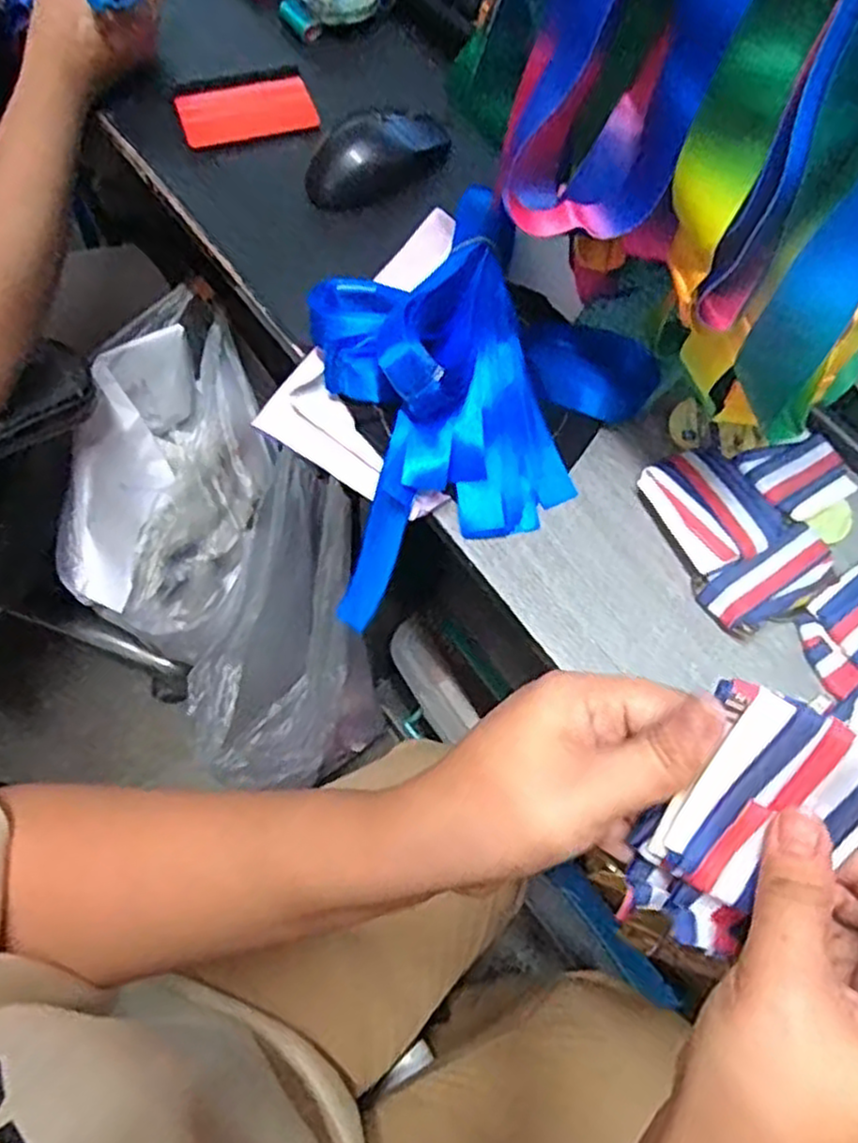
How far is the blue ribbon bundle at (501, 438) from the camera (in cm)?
46.1
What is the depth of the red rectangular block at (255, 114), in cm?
55.9
